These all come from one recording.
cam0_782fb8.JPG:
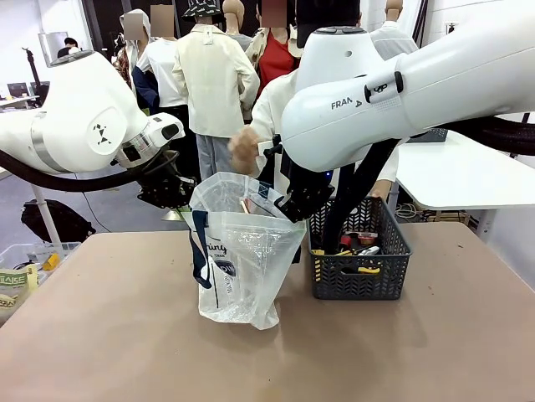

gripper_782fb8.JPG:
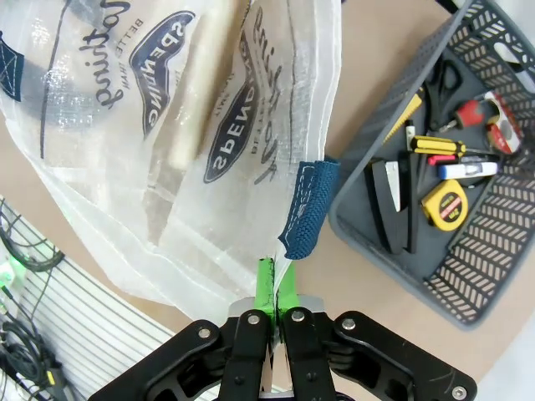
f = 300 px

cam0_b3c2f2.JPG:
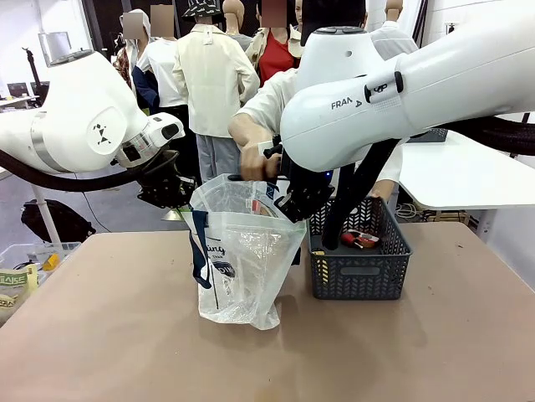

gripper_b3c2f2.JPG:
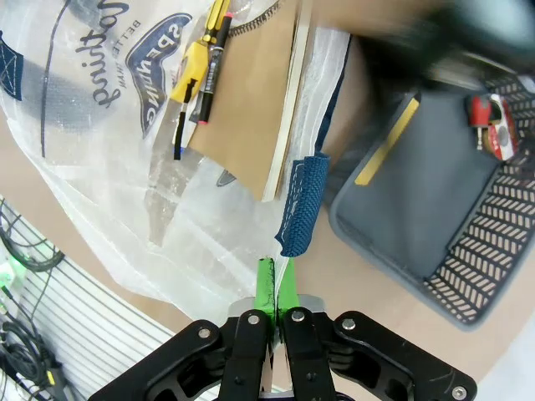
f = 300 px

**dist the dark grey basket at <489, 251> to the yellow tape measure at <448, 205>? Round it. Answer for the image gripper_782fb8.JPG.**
Taking depth into account, the dark grey basket at <489, 251> and the yellow tape measure at <448, 205> are 3 inches apart.

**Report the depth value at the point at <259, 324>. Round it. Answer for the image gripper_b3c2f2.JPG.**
The depth of the point at <259, 324> is 4 inches.

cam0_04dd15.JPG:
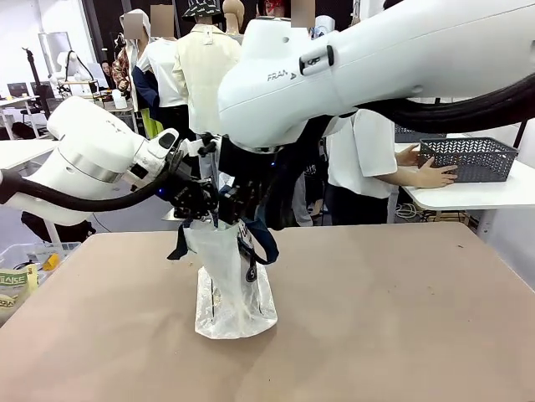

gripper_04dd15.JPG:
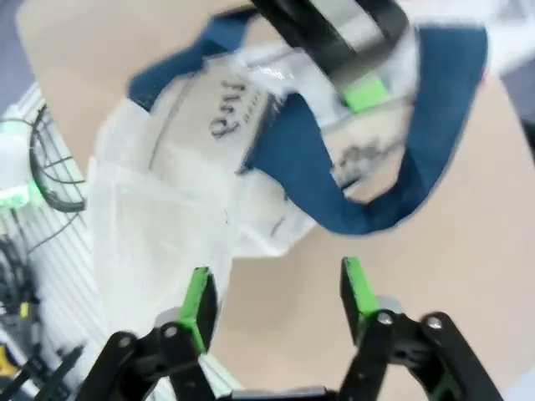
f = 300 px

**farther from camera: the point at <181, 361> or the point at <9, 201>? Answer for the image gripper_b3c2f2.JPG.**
Given the point at <181, 361> and the point at <9, 201>, the farther one from the lens is the point at <9, 201>.

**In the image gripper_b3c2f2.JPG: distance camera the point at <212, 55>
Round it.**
Seen from the camera, the point at <212, 55> lies at a depth of 11 inches.

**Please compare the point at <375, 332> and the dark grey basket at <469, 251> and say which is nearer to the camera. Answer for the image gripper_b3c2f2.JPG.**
Comparing how far the point at <375, 332> and the dark grey basket at <469, 251> are from the camera, the nearer is the point at <375, 332>.

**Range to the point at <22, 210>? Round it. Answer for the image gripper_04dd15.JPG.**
From the lens, the point at <22, 210> is about 20 inches away.

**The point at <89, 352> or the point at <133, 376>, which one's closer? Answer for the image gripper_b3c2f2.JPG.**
Of the point at <133, 376> and the point at <89, 352>, nearest the camera position is the point at <133, 376>.

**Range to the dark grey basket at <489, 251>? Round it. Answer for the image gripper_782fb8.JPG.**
The camera is separated from the dark grey basket at <489, 251> by 12 inches.

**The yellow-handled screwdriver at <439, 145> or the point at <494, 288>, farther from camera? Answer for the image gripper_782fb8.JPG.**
Given the yellow-handled screwdriver at <439, 145> and the point at <494, 288>, the farther one from the lens is the yellow-handled screwdriver at <439, 145>.

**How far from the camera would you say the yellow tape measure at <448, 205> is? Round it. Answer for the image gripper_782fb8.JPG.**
The estimated depth of the yellow tape measure at <448, 205> from the camera is 14 inches.

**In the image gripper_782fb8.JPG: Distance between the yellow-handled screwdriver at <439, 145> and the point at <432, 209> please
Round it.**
Taking depth into account, the yellow-handled screwdriver at <439, 145> and the point at <432, 209> are 3 inches apart.

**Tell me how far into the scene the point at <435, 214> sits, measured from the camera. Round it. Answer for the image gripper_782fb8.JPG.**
The distance between the lens and the point at <435, 214> is 14 inches.

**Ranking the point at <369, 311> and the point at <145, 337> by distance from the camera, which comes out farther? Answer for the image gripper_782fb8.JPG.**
Of the point at <369, 311> and the point at <145, 337>, the one with the larger depth is the point at <145, 337>.

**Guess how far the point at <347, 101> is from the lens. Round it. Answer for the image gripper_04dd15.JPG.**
From the look of it, the point at <347, 101> is 6 inches from the camera.

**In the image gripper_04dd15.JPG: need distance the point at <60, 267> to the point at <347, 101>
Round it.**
The point at <60, 267> and the point at <347, 101> are 26 inches apart.

